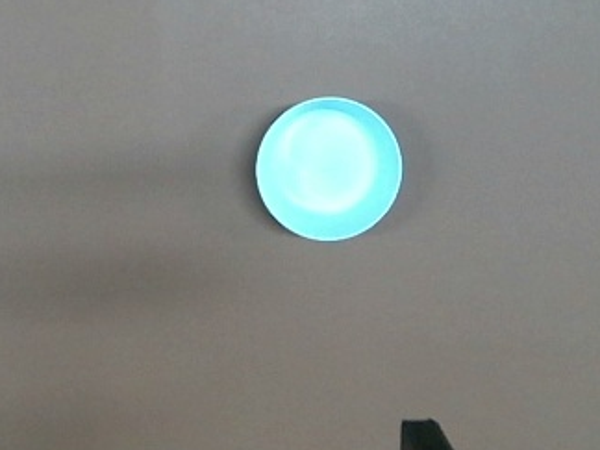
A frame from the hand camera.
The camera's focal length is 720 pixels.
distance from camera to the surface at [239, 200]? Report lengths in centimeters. About 64.5 centimeters
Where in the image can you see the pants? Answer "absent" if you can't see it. absent
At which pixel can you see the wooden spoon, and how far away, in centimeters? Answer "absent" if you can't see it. absent
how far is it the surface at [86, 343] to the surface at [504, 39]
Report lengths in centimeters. About 46.7 centimeters
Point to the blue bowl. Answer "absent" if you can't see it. [326, 169]
